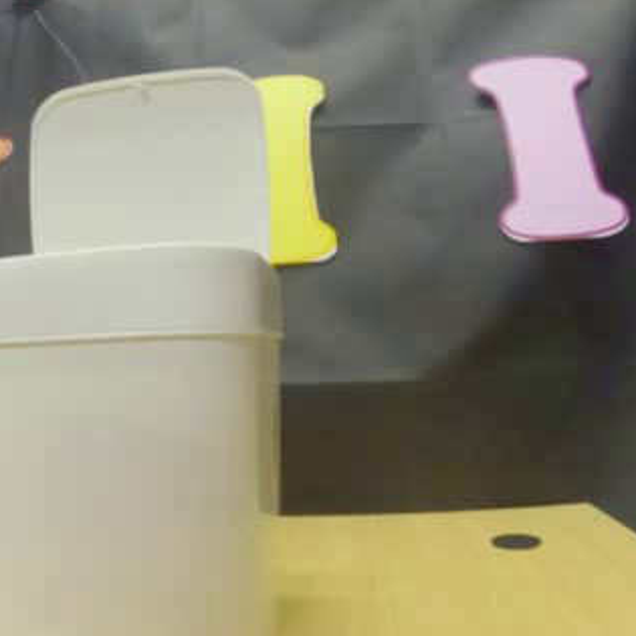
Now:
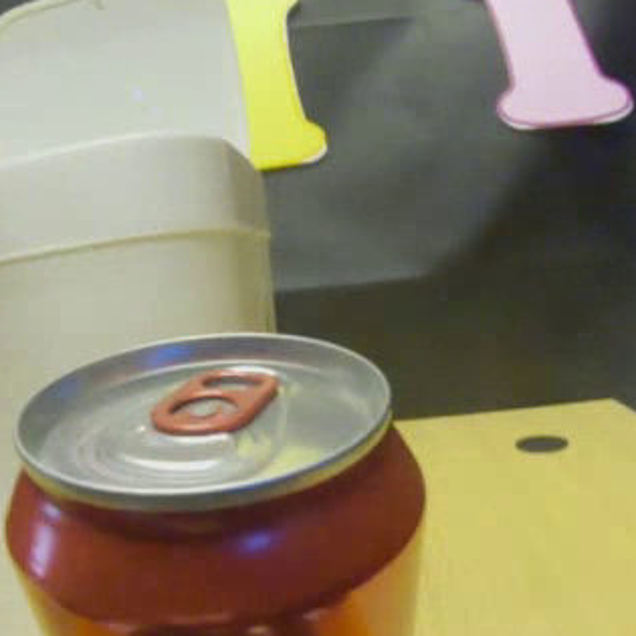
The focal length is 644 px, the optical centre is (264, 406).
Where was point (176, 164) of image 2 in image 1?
[208, 271]
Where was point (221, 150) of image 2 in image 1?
[248, 259]
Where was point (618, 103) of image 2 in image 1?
[615, 219]
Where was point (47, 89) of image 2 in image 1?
[88, 173]
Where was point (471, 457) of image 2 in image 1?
[447, 551]
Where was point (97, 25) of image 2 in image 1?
[140, 117]
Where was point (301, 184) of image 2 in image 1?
[310, 282]
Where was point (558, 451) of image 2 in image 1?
[530, 548]
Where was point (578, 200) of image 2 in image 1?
[568, 312]
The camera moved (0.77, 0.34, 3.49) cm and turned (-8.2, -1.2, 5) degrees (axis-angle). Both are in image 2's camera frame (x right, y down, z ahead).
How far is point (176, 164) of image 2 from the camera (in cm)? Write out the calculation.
Match in image 1: (208, 271)
Lens distortion: too large to triangulate
Depth by eye ≈ 23.8 cm
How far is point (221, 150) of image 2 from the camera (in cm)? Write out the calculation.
Match in image 1: (248, 259)
Lens distortion: too large to triangulate
Depth by eye ≈ 25.0 cm
